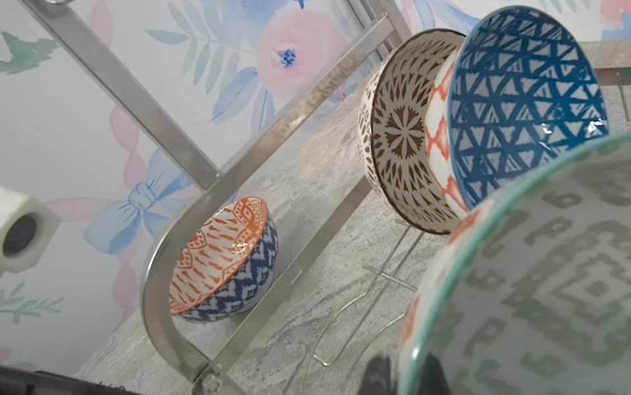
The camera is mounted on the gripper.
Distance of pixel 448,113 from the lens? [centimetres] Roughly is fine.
The camera is 18 centimetres from pixel 448,113.

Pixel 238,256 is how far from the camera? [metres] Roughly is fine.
The camera is 0.48 metres from pixel 238,256.

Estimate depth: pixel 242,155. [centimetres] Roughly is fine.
Estimated at 27 centimetres.

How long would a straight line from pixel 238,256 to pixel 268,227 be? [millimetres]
85 millimetres or so.

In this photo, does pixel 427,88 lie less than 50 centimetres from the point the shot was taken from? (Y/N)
Y.

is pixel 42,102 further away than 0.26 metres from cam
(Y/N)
Y.

